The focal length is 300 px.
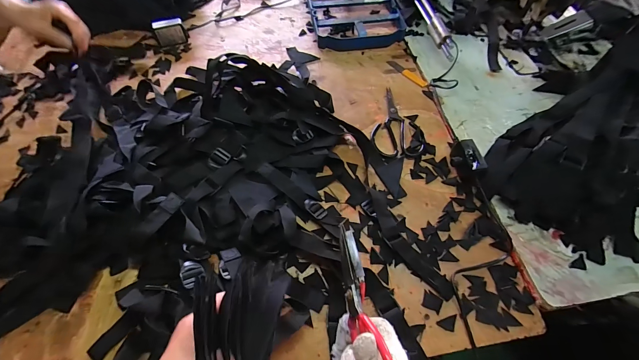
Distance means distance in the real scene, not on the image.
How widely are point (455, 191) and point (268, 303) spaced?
0.378m

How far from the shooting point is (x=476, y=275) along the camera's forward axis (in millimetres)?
448

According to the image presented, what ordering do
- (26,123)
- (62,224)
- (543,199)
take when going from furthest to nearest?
(26,123)
(543,199)
(62,224)

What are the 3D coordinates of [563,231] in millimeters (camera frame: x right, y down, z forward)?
(370, 78, 452)

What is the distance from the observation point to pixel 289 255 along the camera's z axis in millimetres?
466

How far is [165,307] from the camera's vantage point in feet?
1.264

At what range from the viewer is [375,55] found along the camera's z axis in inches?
27.48

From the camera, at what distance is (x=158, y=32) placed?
0.687m

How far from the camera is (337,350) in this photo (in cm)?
35.7

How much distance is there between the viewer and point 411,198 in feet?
1.678

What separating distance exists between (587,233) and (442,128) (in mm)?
279

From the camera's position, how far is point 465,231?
1.590ft

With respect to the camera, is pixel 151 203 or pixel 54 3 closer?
pixel 151 203

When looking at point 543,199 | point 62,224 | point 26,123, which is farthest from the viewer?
point 26,123

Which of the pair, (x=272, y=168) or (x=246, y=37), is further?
(x=246, y=37)

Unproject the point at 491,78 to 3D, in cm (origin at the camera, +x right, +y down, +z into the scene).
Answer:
(37.5, -22.2, 65.1)

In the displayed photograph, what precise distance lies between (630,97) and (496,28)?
33.9 cm

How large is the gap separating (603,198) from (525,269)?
0.487ft

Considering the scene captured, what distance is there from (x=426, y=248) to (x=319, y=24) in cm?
58.0

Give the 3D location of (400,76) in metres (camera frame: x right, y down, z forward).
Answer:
(0.180, -0.231, 0.664)

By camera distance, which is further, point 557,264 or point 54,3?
point 54,3

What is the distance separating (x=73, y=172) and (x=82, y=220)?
8.6 cm

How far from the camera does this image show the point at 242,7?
2.611 ft
